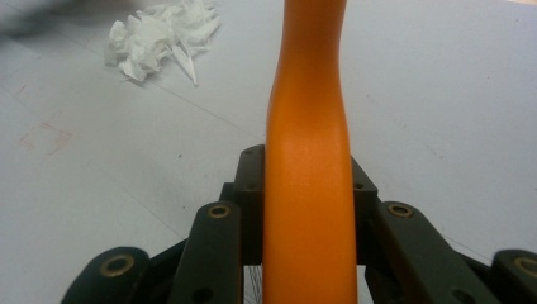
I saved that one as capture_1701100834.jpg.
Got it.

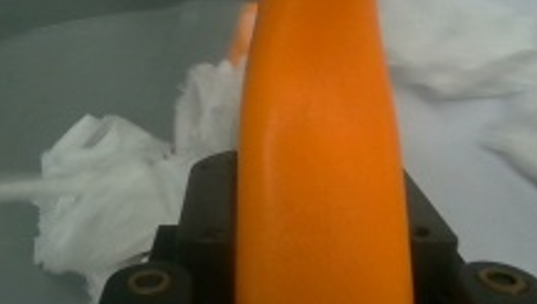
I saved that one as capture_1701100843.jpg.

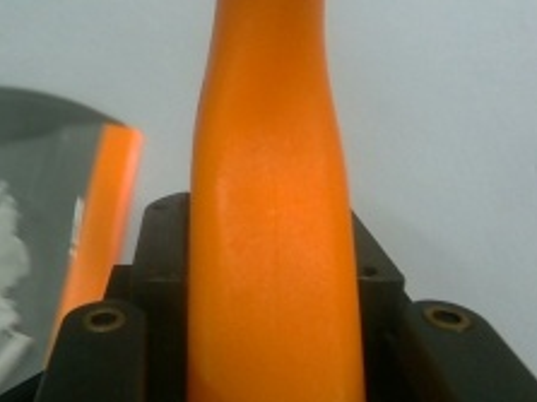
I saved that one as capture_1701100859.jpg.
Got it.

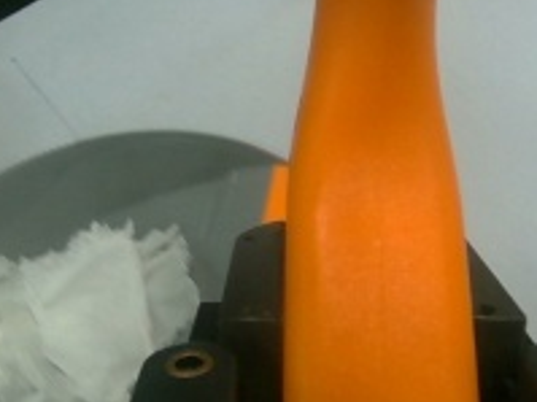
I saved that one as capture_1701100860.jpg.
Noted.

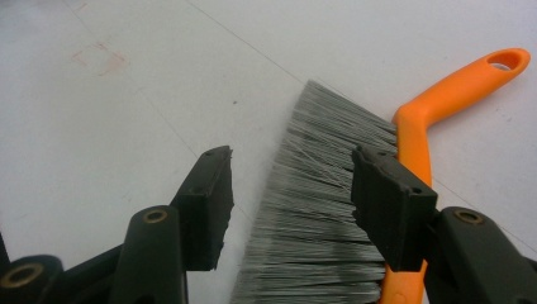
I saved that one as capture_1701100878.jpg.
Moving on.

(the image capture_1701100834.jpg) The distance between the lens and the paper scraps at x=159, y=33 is 279 millimetres.
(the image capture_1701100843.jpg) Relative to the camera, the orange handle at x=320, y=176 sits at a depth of 75 millimetres.
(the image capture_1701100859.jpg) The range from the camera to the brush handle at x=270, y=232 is 77 millimetres.
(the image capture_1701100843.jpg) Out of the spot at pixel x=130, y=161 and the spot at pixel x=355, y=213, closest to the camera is the spot at pixel x=355, y=213.
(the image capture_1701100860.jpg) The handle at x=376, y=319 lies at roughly 72 millimetres from the camera.
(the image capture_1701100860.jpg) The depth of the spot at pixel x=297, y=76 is 306 millimetres.
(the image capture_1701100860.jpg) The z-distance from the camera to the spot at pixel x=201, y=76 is 324 millimetres.
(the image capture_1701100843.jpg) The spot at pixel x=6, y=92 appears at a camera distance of 176 millimetres.
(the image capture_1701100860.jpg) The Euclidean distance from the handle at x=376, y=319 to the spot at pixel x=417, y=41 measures 42 millimetres.
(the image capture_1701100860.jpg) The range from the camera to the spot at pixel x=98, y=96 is 335 millimetres.
